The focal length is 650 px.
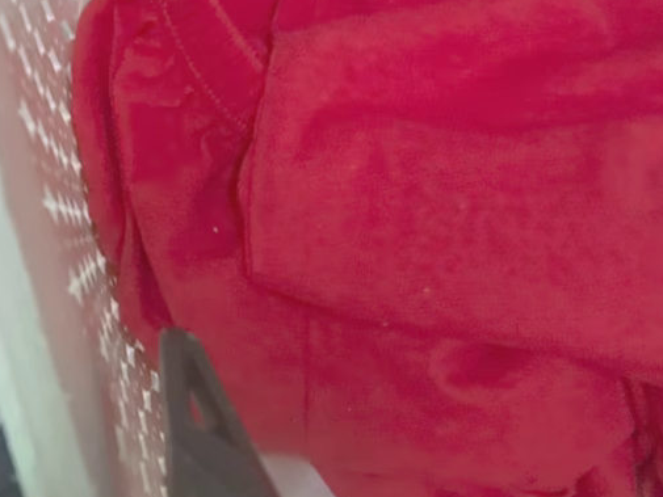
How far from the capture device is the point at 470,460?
202 millimetres

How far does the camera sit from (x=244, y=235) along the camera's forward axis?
0.20 m

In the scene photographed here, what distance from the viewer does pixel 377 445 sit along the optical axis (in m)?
0.20

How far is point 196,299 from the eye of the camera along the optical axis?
0.20m

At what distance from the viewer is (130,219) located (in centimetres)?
21.0

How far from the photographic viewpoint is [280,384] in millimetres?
192

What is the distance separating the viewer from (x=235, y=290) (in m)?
0.20

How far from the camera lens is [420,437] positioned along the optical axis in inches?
7.91
